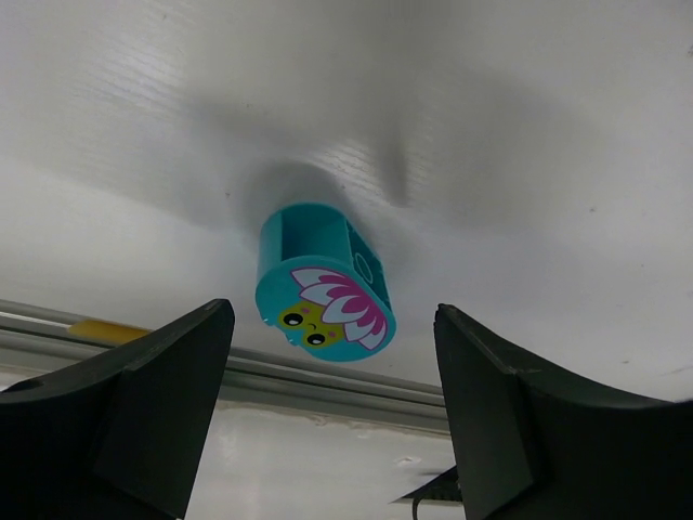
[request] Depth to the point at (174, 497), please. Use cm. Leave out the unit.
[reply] 10.4
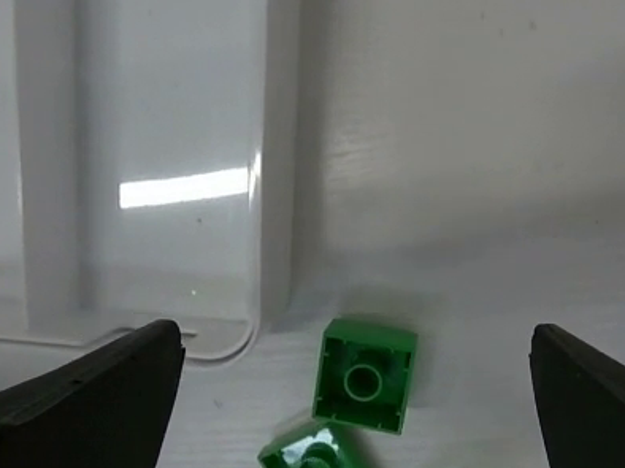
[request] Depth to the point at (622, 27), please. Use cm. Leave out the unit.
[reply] 19.5
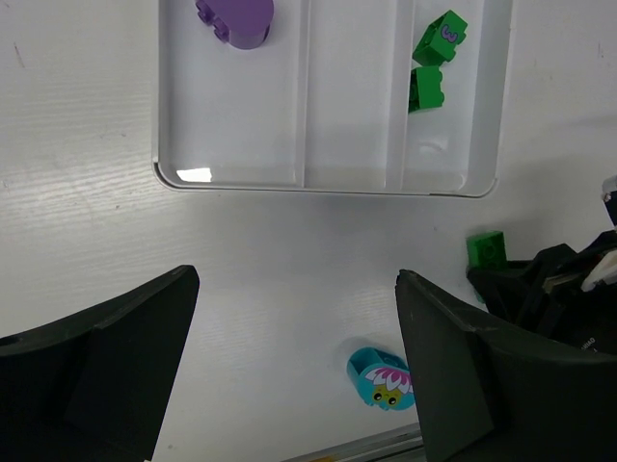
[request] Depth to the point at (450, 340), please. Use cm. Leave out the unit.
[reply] 9.1
